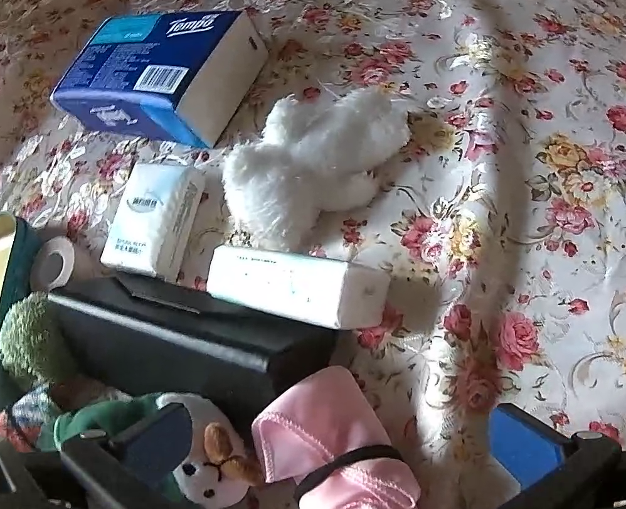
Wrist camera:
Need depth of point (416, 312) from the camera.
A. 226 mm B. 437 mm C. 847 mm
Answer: A
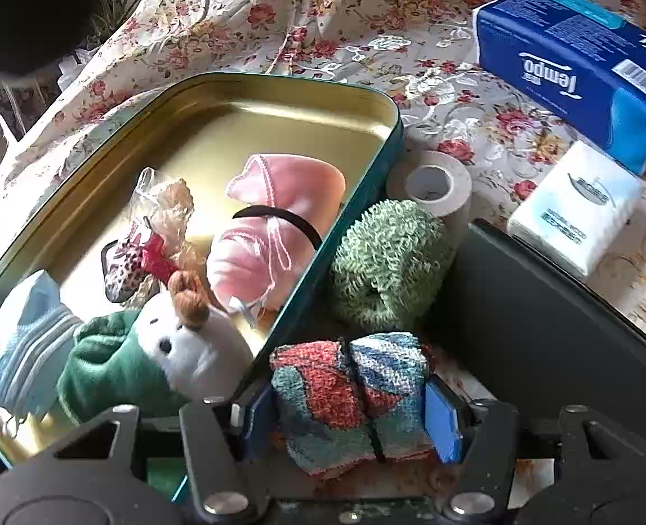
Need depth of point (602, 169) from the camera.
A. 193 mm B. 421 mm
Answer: A
